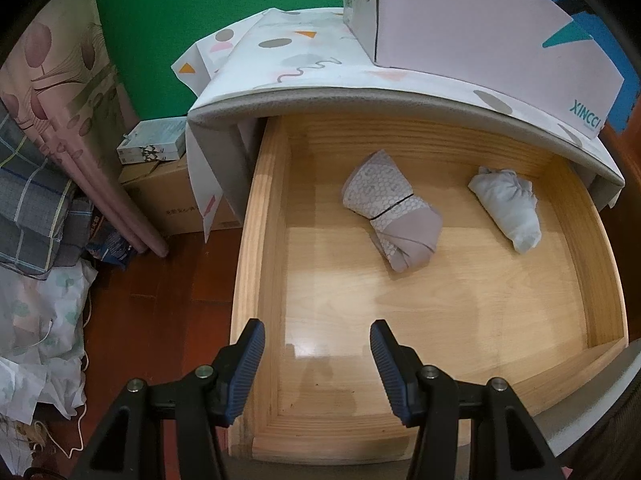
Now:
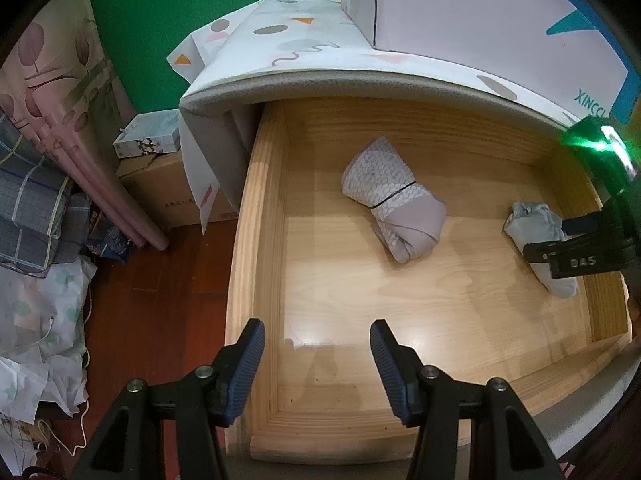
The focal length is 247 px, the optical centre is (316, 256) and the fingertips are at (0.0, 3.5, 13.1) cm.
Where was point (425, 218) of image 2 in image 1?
[422, 229]
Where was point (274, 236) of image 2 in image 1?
[276, 245]
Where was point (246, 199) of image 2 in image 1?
[250, 210]
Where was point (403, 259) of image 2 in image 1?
[400, 268]
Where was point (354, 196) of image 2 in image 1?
[354, 208]
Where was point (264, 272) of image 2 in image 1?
[266, 282]
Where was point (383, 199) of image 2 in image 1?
[381, 211]
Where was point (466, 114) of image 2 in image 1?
[464, 125]
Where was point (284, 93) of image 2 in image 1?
[288, 109]
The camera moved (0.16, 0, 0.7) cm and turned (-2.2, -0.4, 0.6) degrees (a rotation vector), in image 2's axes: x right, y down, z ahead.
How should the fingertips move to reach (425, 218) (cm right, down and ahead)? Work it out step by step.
Same point in image 1: (422, 229)
Lens distortion: small
Without the rotation = (422, 229) rotated by (2.2, 0.4, -0.6) degrees = (424, 218)
Parallax in x = 424 - 425 = -1 px, too small to triangulate
Depth ~ 17.5 cm
Right of the camera ~ 8.3 cm
Down from the camera ~ -2.9 cm
Offset = (right, down, depth) - fingertips = (8.3, -2.9, 17.5) - (0.0, 3.5, 13.1) = (8.3, -6.4, 4.4) cm
Between the fingers? no
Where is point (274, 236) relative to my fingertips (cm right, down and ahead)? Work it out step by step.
Same point in image 1: (276, 245)
Lens distortion: small
Without the rotation = (276, 245) rotated by (2.2, 0.4, -0.6) degrees = (278, 236)
Parallax in x = 278 - 274 = 4 px, too small to triangulate
Depth ~ 17.9 cm
Right of the camera = (x - centre x) * depth / focal length = (274 - 316) * 17.9 / 247 = -3.0 cm
Down from the camera = (y - centre y) * depth / focal length = (236 - 256) * 17.9 / 247 = -1.4 cm
Offset = (right, down, depth) - fingertips = (-3.0, -1.4, 17.9) - (0.0, 3.5, 13.1) = (-3.0, -4.9, 4.8) cm
Between the fingers? no
